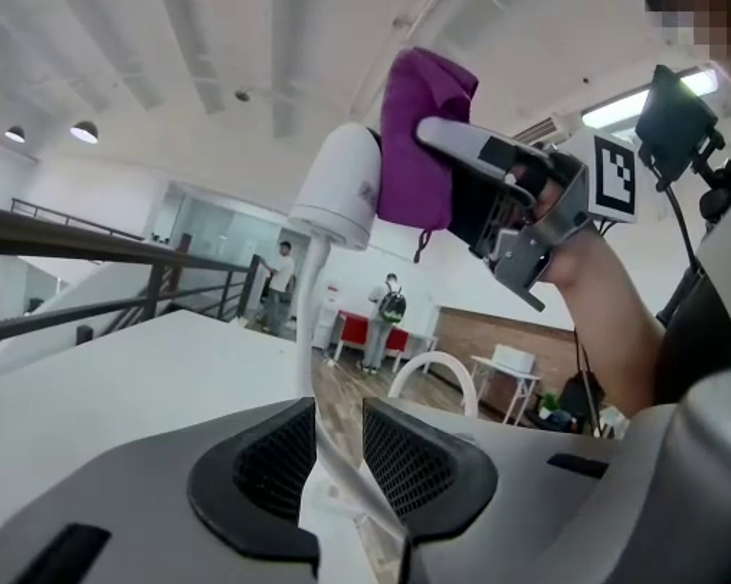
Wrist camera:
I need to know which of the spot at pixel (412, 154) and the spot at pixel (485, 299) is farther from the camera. The spot at pixel (485, 299), I'd say.
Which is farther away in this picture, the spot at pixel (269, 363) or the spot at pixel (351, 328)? The spot at pixel (351, 328) sits farther back.
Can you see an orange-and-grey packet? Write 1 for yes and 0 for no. 0
